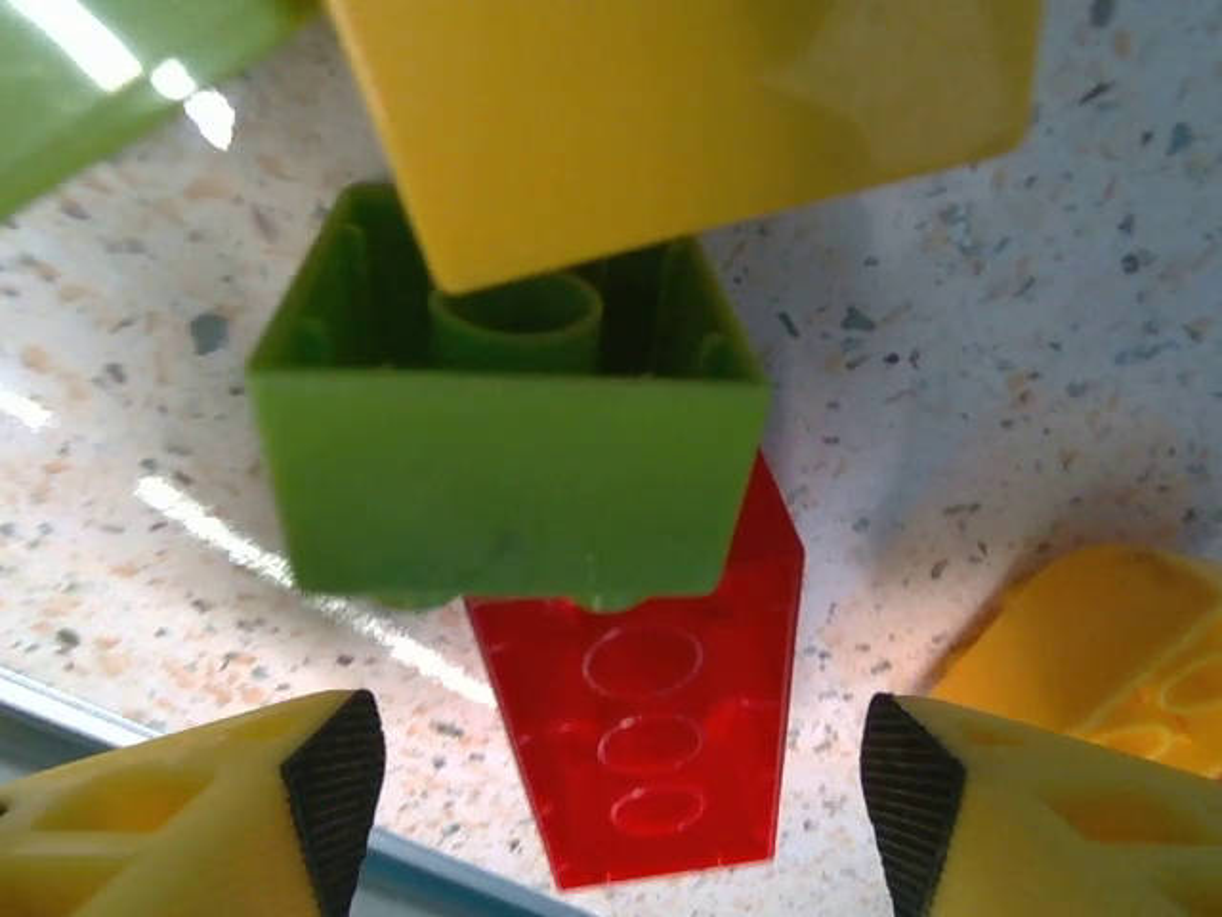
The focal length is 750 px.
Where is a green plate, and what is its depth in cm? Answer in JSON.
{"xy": [90, 67], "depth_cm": 3.1}
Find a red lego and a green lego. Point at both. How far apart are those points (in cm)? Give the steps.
Red lego: at (646, 715), depth ≈ 8.4 cm
Green lego: at (489, 472), depth ≈ 4.7 cm
Gap across the image ≈ 3.0 cm
Depth gap = 8.4 − 4.7 = 3.7 cm
Straight-line distance = √(gap across the image² + depth gap²) = √(3.0² + 3.7²) = 4.8 cm
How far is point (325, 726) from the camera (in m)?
0.078
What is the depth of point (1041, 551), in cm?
10.6
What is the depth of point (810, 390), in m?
0.084
